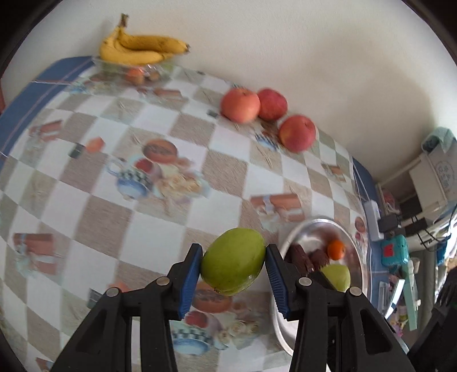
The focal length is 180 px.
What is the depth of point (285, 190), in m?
0.286
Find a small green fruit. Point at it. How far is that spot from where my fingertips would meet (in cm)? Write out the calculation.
Where the fingertips would meet: at (231, 247), depth ≈ 13.1 cm
Small green fruit: at (232, 261), depth ≈ 10.0 cm
Forward = object depth - fingertip depth = 10.0 - 13.1 = -3.1 cm
Right of the fingertips ≈ 0.1 cm
Down from the fingertips ≈ 0.1 cm
Total distance = √(forward² + right² + down²) = √((-3.1)² + 0.1² + 0.1²) = 3.1 cm
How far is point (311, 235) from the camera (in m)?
0.272
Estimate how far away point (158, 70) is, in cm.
25.1
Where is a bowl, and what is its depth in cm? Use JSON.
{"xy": [313, 234], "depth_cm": 27.3}
